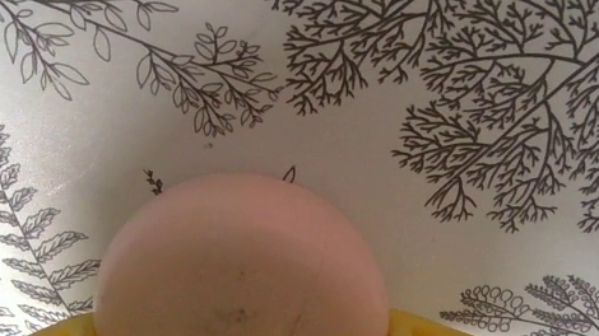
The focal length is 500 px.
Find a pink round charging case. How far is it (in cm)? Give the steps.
Location: (241, 301)
Opposite edges: (94, 310), (388, 310)
Size in pixels = 388 - 94 = 294 px
True size: about 4.9 cm
Depth = focal length * true size / size in pixels = 500 * 4.9 / 294 = 8.3 cm
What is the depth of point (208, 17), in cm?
8.0
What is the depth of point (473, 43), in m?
0.08
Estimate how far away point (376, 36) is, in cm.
7.9
